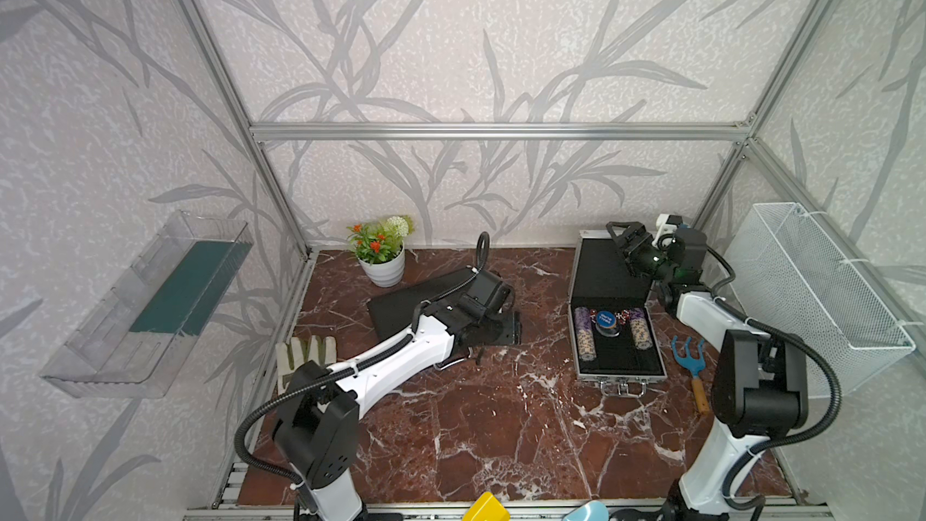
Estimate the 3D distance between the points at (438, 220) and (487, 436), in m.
0.628
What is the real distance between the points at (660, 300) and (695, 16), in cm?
57.3
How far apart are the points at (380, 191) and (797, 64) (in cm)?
99.7
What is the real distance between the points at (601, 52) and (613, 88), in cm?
8.7
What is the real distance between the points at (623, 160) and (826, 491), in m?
0.832
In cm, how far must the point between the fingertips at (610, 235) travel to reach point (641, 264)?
12.2
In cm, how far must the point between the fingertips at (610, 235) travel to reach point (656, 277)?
16.3
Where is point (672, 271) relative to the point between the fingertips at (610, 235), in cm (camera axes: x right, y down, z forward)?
6.1, 9.1, -17.1
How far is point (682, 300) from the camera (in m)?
0.706
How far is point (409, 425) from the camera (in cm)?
88.9
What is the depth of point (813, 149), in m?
0.814
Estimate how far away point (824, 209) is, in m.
0.785
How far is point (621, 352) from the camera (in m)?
0.984
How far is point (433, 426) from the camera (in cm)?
88.7
